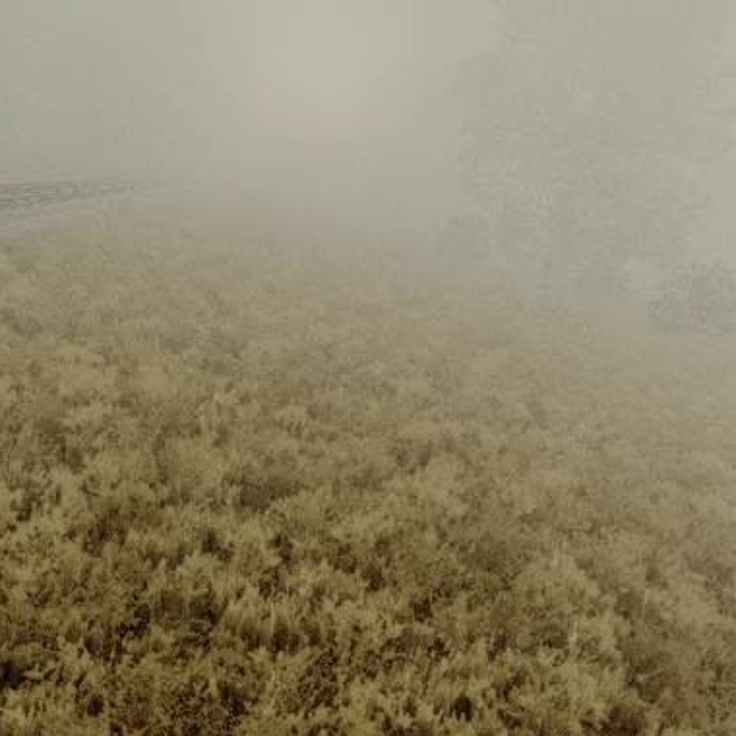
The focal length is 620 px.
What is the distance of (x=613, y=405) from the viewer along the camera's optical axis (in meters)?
12.2

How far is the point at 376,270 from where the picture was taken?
24.9m

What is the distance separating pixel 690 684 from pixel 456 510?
2.46 meters

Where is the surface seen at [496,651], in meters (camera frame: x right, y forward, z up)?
(1.05, 4.97, -2.31)

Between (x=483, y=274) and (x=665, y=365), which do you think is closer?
(x=665, y=365)

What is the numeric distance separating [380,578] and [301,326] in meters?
8.26

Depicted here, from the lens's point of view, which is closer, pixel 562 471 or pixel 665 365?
pixel 562 471

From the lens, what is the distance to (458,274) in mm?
29139

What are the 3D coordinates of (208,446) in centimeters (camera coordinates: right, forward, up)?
(-183, 706, -91)

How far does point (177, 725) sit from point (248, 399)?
19.8 feet

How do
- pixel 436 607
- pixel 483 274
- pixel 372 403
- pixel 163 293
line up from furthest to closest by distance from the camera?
1. pixel 483 274
2. pixel 163 293
3. pixel 372 403
4. pixel 436 607

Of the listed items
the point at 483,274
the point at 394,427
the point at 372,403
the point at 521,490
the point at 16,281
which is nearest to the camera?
the point at 521,490

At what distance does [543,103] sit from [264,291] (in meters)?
26.7

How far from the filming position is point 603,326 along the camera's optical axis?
2130 centimetres

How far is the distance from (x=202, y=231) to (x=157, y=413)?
1925 centimetres

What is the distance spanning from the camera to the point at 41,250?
14.7 meters

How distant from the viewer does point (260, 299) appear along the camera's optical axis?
1541 cm

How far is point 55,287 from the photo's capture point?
12.2 meters

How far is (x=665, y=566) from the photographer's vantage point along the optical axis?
251 inches

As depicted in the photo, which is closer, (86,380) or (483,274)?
(86,380)

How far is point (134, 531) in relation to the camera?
5.45m

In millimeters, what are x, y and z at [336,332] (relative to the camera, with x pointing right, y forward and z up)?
(-653, 12676, 716)

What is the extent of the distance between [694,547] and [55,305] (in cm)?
989
